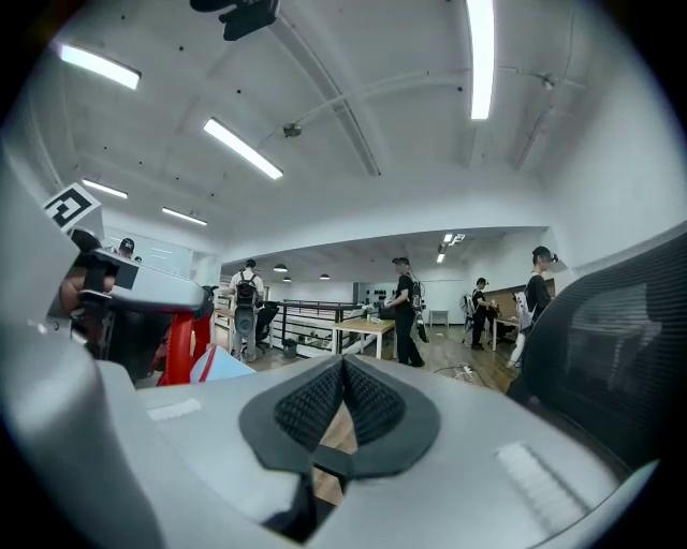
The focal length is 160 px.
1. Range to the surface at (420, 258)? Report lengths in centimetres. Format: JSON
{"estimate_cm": 559.7}
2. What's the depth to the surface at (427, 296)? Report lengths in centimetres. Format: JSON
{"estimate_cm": 533.7}
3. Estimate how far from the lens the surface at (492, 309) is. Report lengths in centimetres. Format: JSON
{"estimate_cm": 302.4}
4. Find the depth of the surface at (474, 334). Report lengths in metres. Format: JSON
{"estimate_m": 3.199}
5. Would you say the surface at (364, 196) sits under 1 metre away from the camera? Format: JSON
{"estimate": false}
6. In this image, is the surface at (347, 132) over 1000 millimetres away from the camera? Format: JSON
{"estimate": true}
